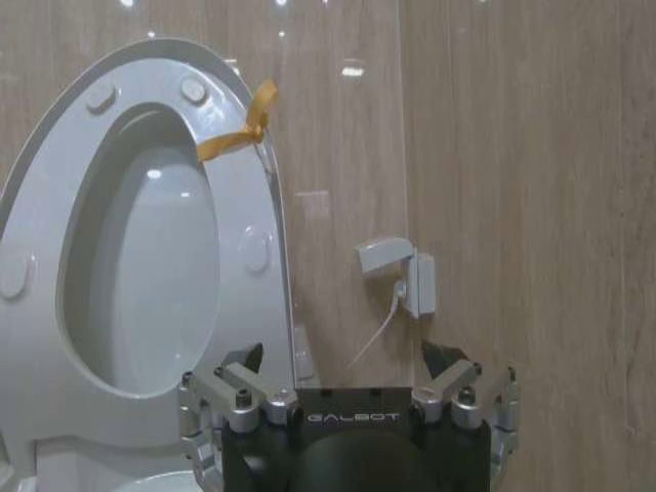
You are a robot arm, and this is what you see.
Input: distance from the white wall socket at (x=412, y=287) to the spot at pixel (x=381, y=188)? Measure in inches.
Output: 7.3 inches
Input: Looking at this photo, what's the depth of the white wall socket at (x=412, y=287)? Measure in inches.
Output: 26.9 inches
Input: Relative to the camera, is the spot at pixel (x=319, y=105) nearer than the spot at pixel (x=562, y=349)? (Y/N)
Output: N
Input: When you look at this photo, can you tell me which of the two, the spot at pixel (x=381, y=188) or the spot at pixel (x=247, y=311), is positioned farther away from the camera that took it?
Output: the spot at pixel (x=381, y=188)
Input: How far off is the spot at pixel (x=323, y=86) from whoever took this picture? Measure in inches.
Output: 29.9 inches
Input: How far does the camera sit from the spot at pixel (x=390, y=22)? Measure in inches.
Output: 30.4 inches
